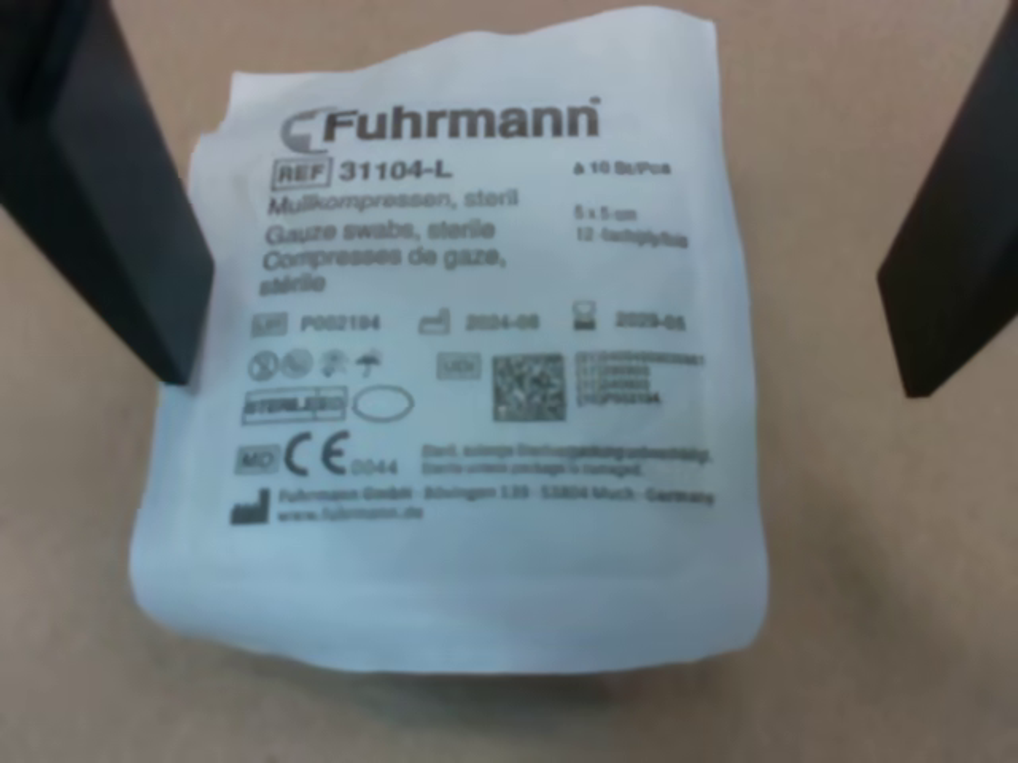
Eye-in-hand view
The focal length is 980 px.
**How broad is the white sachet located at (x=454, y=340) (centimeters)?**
About 6.8 centimeters.

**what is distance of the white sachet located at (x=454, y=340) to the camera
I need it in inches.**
About 4.6 inches.

